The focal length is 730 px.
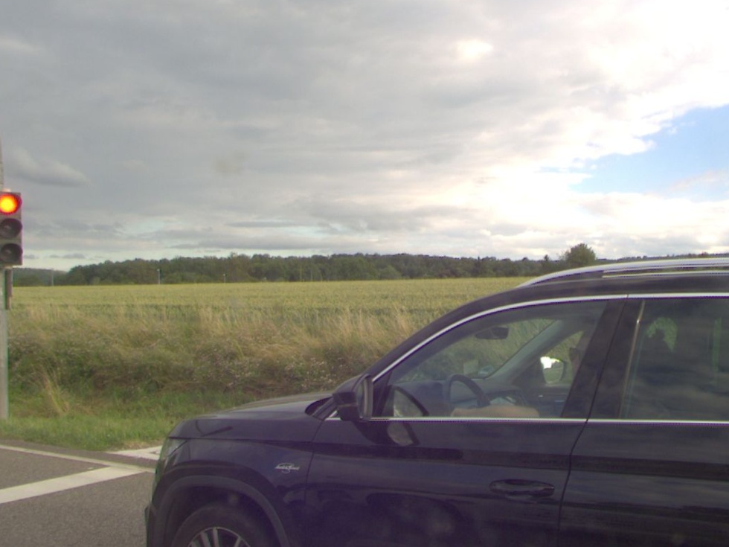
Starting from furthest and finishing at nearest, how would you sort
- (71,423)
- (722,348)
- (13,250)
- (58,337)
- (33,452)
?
(58,337), (13,250), (71,423), (33,452), (722,348)

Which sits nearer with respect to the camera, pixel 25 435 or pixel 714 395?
pixel 714 395

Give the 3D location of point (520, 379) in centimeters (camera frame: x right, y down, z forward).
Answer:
(88, 58, 405)

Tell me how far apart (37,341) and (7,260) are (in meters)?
6.03

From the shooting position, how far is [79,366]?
1550cm

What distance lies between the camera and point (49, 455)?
324 inches

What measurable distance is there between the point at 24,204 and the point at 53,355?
5.12 metres

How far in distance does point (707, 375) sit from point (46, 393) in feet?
49.9

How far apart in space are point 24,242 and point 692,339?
11647mm

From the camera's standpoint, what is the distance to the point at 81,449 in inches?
339

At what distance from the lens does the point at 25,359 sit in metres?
16.8

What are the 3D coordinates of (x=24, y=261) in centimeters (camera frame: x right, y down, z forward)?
(-535, -16, 1191)

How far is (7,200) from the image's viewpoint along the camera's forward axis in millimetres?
11768

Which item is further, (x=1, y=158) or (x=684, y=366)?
(x=1, y=158)

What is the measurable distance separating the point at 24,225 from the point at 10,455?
4.68 meters

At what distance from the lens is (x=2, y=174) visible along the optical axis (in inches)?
471

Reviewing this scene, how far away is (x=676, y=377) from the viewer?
2215mm

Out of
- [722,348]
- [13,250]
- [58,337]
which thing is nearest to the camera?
[722,348]

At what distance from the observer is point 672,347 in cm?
225

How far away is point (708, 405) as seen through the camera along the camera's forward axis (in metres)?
2.25

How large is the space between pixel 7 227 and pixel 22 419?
3010 millimetres

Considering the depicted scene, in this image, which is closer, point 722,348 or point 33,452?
point 722,348

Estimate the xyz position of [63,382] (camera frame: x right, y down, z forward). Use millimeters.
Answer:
(-6321, 2245, 15722)
